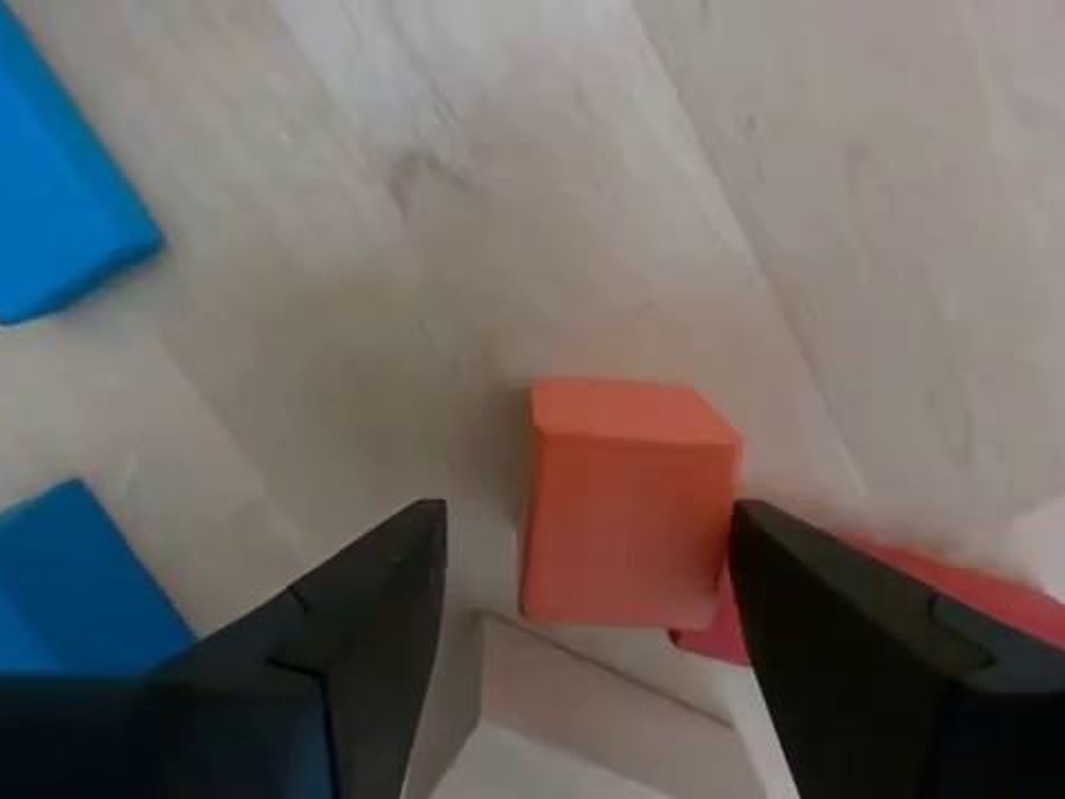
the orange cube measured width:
29 millimetres
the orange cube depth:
103 millimetres
